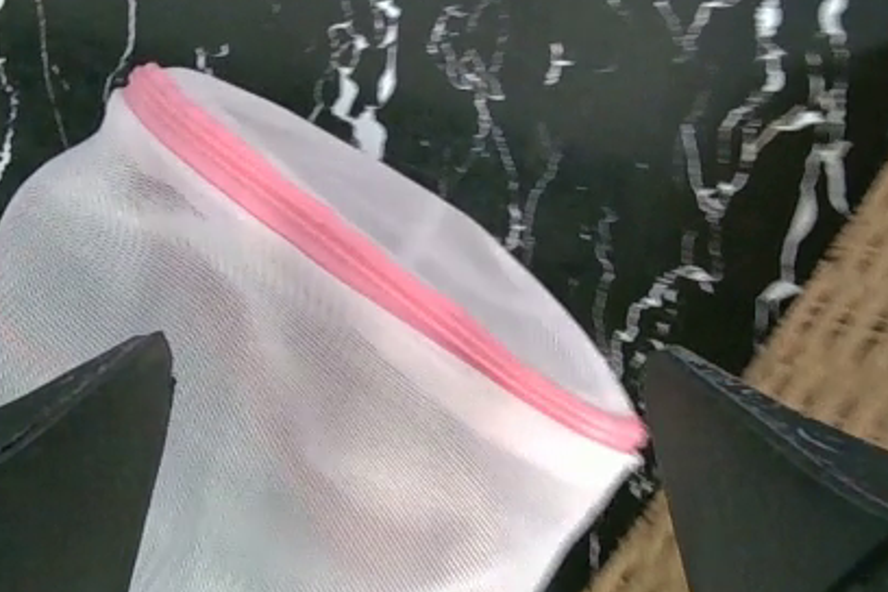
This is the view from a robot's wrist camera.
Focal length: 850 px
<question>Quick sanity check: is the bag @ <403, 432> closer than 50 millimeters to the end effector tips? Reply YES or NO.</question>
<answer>YES.</answer>
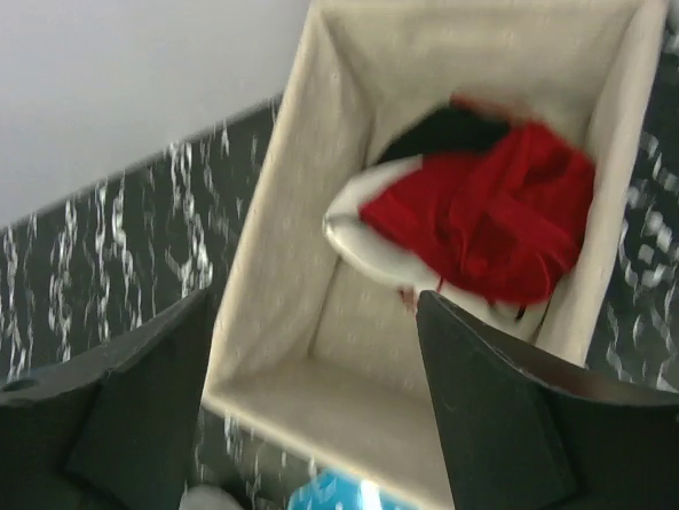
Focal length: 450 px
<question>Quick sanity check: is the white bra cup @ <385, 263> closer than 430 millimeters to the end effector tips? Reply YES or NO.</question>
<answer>YES.</answer>
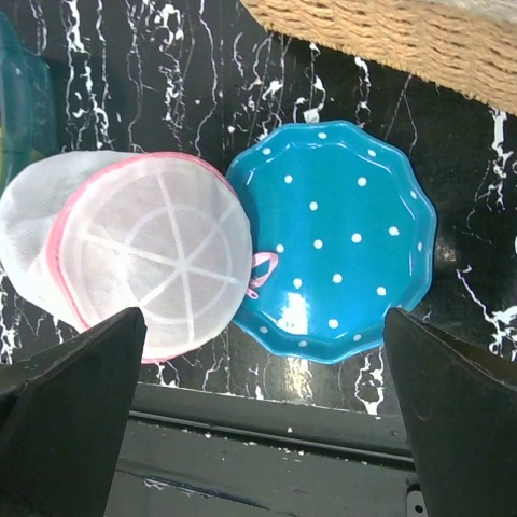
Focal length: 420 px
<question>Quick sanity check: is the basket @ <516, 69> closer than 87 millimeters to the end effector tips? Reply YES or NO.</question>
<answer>NO.</answer>
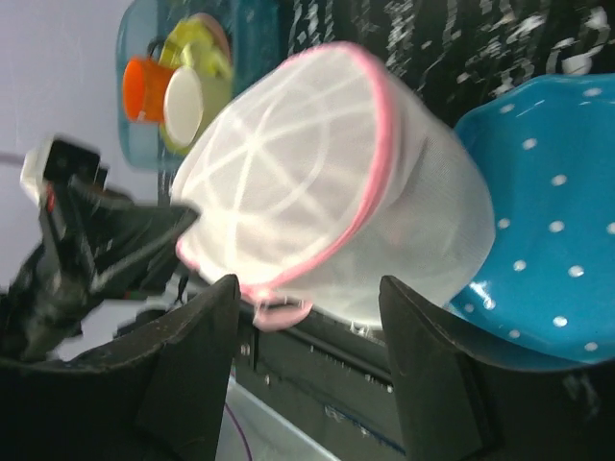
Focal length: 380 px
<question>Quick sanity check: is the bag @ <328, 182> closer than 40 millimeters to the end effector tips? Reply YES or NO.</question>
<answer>NO.</answer>
